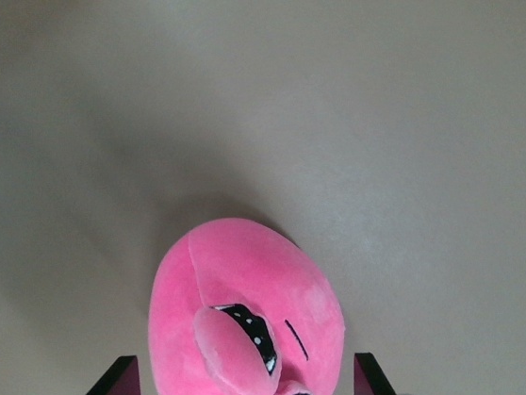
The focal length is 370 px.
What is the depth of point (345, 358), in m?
0.374
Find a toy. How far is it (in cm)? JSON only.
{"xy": [246, 322], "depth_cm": 20.8}
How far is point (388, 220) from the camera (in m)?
0.355
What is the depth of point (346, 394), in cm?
37.8
